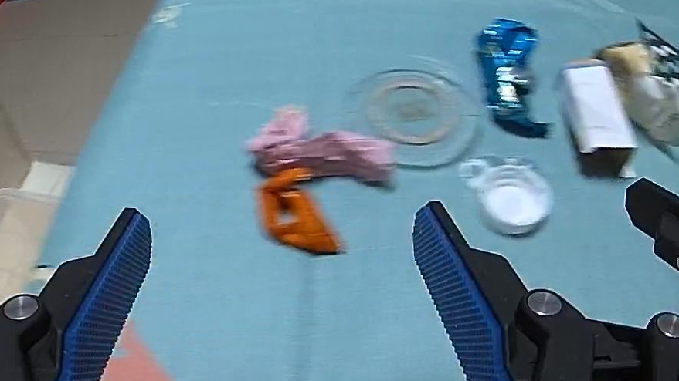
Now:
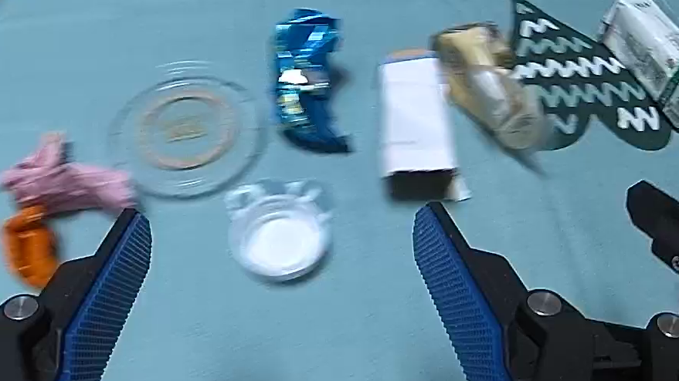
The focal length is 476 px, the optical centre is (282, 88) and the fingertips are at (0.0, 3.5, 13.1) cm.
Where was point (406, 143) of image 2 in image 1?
[600, 127]
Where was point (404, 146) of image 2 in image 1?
[599, 130]
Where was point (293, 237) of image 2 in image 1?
[522, 200]
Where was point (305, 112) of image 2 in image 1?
[519, 101]
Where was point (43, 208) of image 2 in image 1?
[304, 170]
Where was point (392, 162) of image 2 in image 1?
[592, 141]
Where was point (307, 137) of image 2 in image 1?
[520, 122]
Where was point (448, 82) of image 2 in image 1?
[613, 87]
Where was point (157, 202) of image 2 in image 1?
[401, 170]
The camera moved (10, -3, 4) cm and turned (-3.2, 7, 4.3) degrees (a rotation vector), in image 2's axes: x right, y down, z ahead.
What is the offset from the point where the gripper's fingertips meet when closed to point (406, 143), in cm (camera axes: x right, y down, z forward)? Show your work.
Match in image 1: (600, 127)
Lens distortion: too large to triangulate
Depth by eye ≈ 21.9 cm
Right of the camera ≈ 5.9 cm
Down from the camera ≈ 2.6 cm
Offset = (right, down, depth) - fingertips = (5.9, 2.6, 21.9) - (0.0, 3.5, 13.1) = (5.9, -0.9, 8.8) cm
Would closing now pinch that exact spot? no
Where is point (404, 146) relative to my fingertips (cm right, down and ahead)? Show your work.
Match in image 1: (599, 130)
Lens distortion: too large to triangulate
Depth by eye ≈ 21.7 cm
Right of the camera = (x - centre x) * depth / focal length = (404 - 282) * 21.7 / 476 = 5.6 cm
Down from the camera = (y - centre y) * depth / focal length = (146 - 88) * 21.7 / 476 = 2.6 cm
Offset = (right, down, depth) - fingertips = (5.6, 2.6, 21.7) - (0.0, 3.5, 13.1) = (5.6, -0.9, 8.6) cm
Would closing now pinch that exact spot? no
